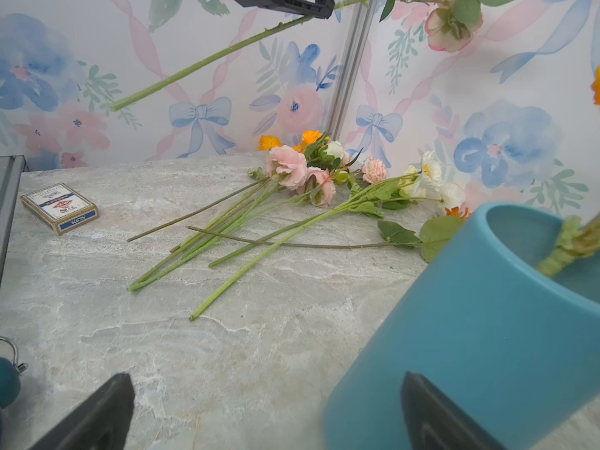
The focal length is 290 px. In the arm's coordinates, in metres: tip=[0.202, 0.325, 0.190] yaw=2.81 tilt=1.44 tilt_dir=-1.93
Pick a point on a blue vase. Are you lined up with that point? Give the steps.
Blue vase: pixel (522, 342)
Going straight down, the gripper lands: below the image
Gap right in the image ≈ 0.098 m
Gap up in the image ≈ 0.016 m
Image right, in the arm's axes = (cos(yaw), sin(yaw)) = (cos(2.81), sin(2.81)) = (-0.946, 0.326)
Image up, in the arm's axes = (-sin(yaw), cos(yaw)) = (-0.326, -0.946)
Move = gap right × image right + gap up × image up = 0.098 × (-0.946, 0.326) + 0.016 × (-0.326, -0.946) = (-0.098, 0.017) m
New position = tip + move = (0.202, 0.325) + (-0.098, 0.017) = (0.104, 0.342) m
Length of the move = √((-0.098)² + 0.017²) = 0.099 m
Lined up (within 0.02 m)? 0.099 ≥ 0.02, so no
